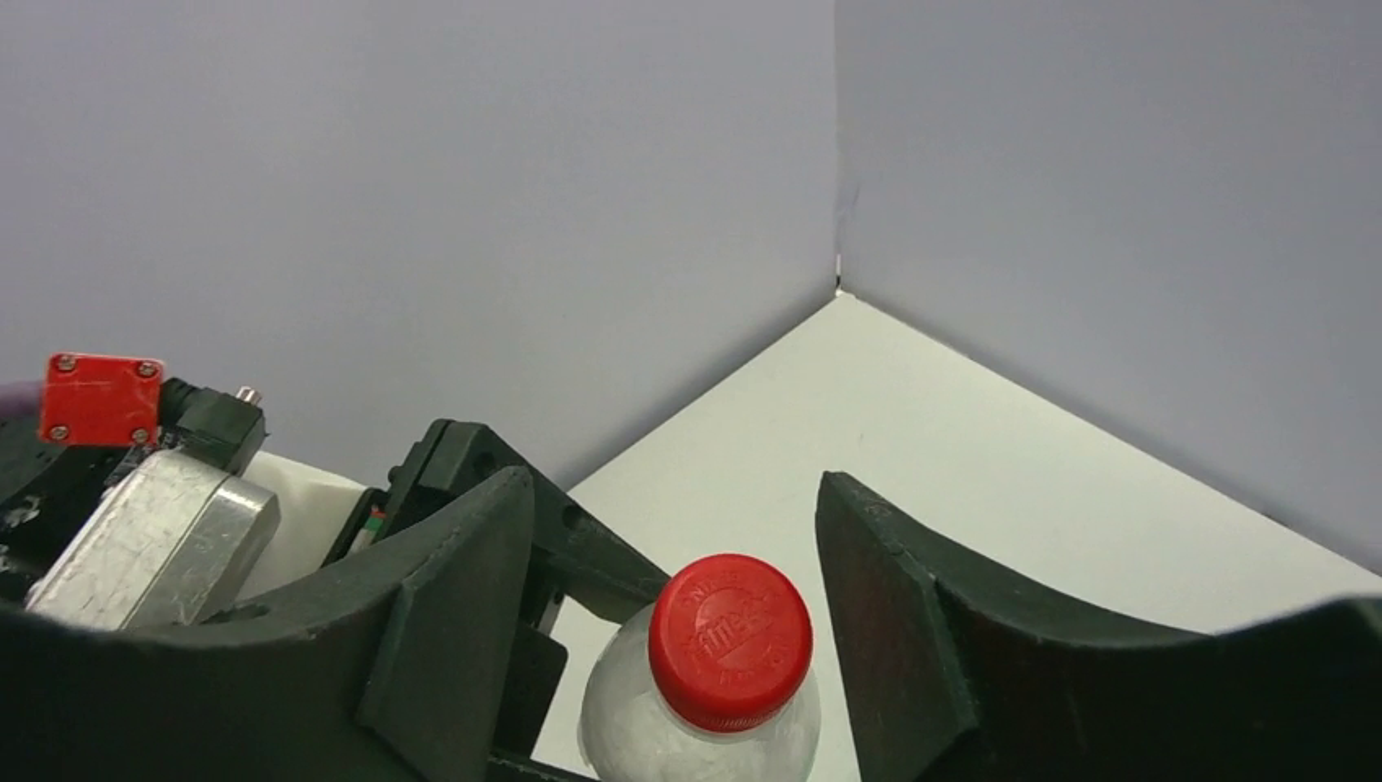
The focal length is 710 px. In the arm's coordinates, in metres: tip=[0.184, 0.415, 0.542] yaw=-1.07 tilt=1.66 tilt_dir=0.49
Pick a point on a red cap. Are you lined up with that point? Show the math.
Red cap: pixel (730, 639)
Going straight down, the gripper lands: below the image
Gap right in the image ≈ 0.011 m
Gap up in the image ≈ -0.036 m (as if seen from straight overhead; perspective puts the point's pixel above the landing spot)
Image right, in the arm's axes = (cos(yaw), sin(yaw)) = (cos(-1.07), sin(-1.07)) = (0.480, -0.877)
Image up, in the arm's axes = (-sin(yaw), cos(yaw)) = (0.877, 0.480)
Move = gap right × image right + gap up × image up = 0.011 × (0.480, -0.877) + (-0.036) × (0.877, 0.480) = (-0.026, -0.027) m
Target = tip + move = (0.184, 0.415) + (-0.026, -0.027) = (0.158, 0.388) m
Distance to move = √((-0.026)² + (-0.027)²) = 0.037 m
Lined up (within 0.02 m)? 0.037 ≥ 0.02, so no
